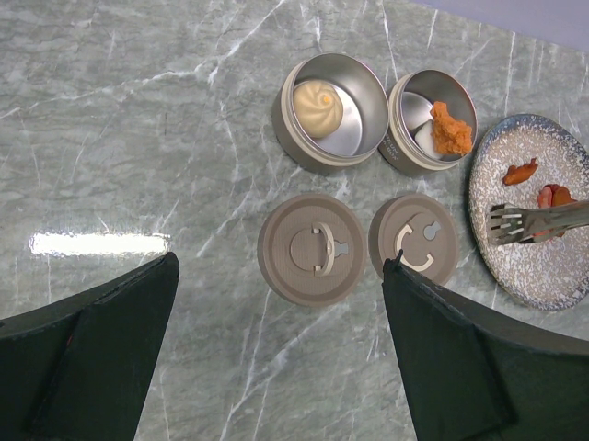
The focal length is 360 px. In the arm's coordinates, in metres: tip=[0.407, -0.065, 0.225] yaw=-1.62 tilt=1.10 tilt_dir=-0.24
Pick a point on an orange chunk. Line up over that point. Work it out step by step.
Orange chunk: at (450, 129)
Going straight down, the gripper lands at: (207, 278)
Offset right in the image ~ 0.241 m
Offset up in the image ~ 0.166 m
Image right, in the arm's axes = (cos(yaw), sin(yaw)) = (cos(-1.62), sin(-1.62)) = (-0.049, -0.999)
Image up, in the arm's axes = (-sin(yaw), cos(yaw)) = (0.999, -0.049)
Move = offset right * image right + offset up * image up = 0.241 * (-0.049, -0.999) + 0.166 * (0.999, -0.049) = (0.154, -0.249) m
Target = tip + move = (0.407, -0.065) + (0.154, -0.249) = (0.561, -0.314) m
Distance to move = sqrt(0.154**2 + (-0.249)**2) = 0.293 m
Lined up before moving (within 0.02 m)? 0.293 >= 0.02, so no
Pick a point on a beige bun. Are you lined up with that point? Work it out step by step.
Beige bun: at (318, 96)
Going straight down, the gripper lands at: (207, 278)
Offset right in the image ~ 0.090 m
Offset up in the image ~ 0.181 m
Image right, in the arm's axes = (cos(yaw), sin(yaw)) = (cos(-1.62), sin(-1.62)) = (-0.049, -0.999)
Image up, in the arm's axes = (-sin(yaw), cos(yaw)) = (0.999, -0.049)
Move = offset right * image right + offset up * image up = 0.090 * (-0.049, -0.999) + 0.181 * (0.999, -0.049) = (0.176, -0.099) m
Target = tip + move = (0.407, -0.065) + (0.176, -0.099) = (0.583, -0.164) m
Distance to move = sqrt(0.176**2 + (-0.099)**2) = 0.202 m
Lined up (within 0.02 m)? 0.202 >= 0.02, so no
